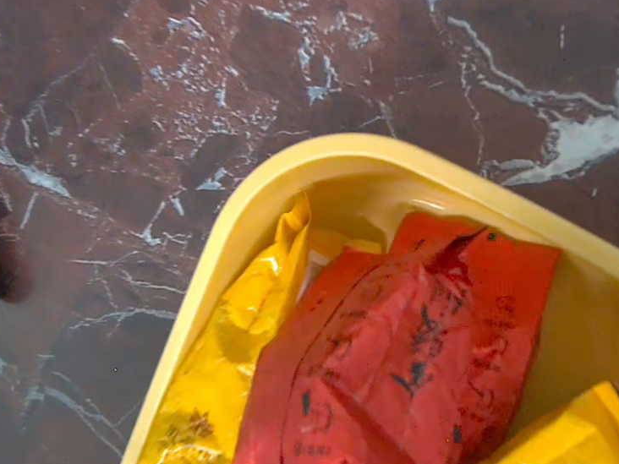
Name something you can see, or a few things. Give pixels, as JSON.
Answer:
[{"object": "red tea bag", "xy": [371, 382]}]

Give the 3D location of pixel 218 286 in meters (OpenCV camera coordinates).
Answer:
(-0.028, 0.016, 0.181)

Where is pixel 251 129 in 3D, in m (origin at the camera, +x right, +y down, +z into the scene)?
(-0.025, -0.041, 0.243)

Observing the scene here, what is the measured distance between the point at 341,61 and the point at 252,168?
5.7cm

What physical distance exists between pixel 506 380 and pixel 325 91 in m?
0.121

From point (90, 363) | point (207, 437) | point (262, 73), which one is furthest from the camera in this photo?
point (90, 363)

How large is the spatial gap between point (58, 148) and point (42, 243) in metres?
0.048

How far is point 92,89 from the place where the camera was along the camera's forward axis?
280mm

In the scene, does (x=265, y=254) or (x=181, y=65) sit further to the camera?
(x=181, y=65)

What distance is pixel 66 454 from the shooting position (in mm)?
306

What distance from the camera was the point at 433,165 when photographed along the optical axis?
0.475ft

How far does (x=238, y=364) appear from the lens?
17.2cm

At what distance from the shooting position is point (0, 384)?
32.4cm

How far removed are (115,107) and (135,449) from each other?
15.1 centimetres

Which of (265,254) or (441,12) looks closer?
(265,254)

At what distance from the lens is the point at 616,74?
18.2cm

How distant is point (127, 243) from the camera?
27.7cm

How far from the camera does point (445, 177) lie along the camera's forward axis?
0.144 meters
